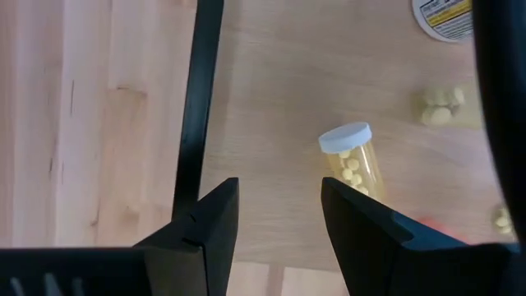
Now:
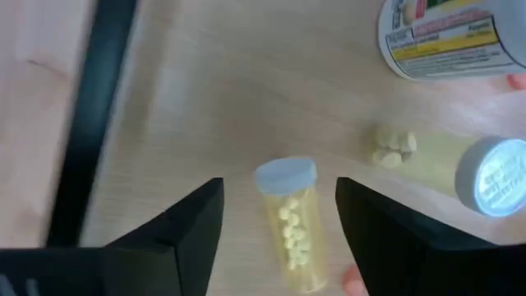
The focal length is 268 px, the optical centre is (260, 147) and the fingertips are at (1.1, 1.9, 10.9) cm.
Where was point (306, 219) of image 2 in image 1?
[364, 169]
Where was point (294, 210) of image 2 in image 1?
[353, 162]
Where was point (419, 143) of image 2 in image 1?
[465, 95]
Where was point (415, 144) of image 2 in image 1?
[462, 97]
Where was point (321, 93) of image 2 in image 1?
[368, 66]
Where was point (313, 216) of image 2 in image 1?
[371, 166]
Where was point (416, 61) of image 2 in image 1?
[450, 23]
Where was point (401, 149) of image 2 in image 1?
[449, 103]
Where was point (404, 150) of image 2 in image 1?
[453, 103]
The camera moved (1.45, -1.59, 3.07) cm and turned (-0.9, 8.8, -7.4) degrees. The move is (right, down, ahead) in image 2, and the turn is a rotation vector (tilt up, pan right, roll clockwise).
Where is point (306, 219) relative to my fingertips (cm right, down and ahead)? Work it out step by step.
Match in image 1: (364, 169)
Lens distortion: small
Corrected for the turn = (364, 169) rotated by (0.9, -8.8, 7.4) degrees = (316, 174)
Disparity in y = 174 - 219 = -45 px
Pixels from centre = 174 - 147 = 27 px
Depth = (focal length * move down - pixels from centre * move ahead) / disparity = (268 * (-1.59) - 27 * 3.07) / (-45) = (-426.12 - 82.89) / (-45) = -509.01 / (-45) = 11.3 cm
Right of the camera = (x - centre x) * depth / focal length = (306 - 260) * 11.3 / 268 = 1.9 cm
Down from the camera = (y - centre y) * depth / focal length = (219 - 147) * 11.3 / 268 = 3.0 cm
From the fingertips = (right, down, depth) - fingertips = (1.9, 3.0, 11.3) - (1.1, 1.9, 10.9) = (0.8, 1.1, 0.4) cm
If I closed now, would that point be between the fingertips? maybe
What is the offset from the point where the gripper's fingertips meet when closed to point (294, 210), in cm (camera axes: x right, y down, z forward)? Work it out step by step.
Match in image 1: (353, 162)
Lens distortion: small
Corrected for the turn = (353, 162) rotated by (0.9, -8.8, 7.4) degrees = (307, 166)
Disparity in y = 166 - 210 = -44 px
Pixels from centre = 166 - 147 = 19 px
Depth = (focal length * move down - pixels from centre * move ahead) / disparity = (268 * (-1.59) - 19 * 3.07) / (-44) = (-426.12 - 58.33) / (-44) = -484.45 / (-44) = 11.0 cm
Right of the camera = (x - centre x) * depth / focal length = (294 - 260) * 11.0 / 268 = 1.4 cm
Down from the camera = (y - centre y) * depth / focal length = (210 - 147) * 11.0 / 268 = 2.6 cm
From the fingertips = (right, down, depth) - fingertips = (1.4, 2.6, 11.0) - (1.1, 1.9, 10.9) = (0.3, 0.7, 0.1) cm
If I closed now, would that point be between the fingertips? yes
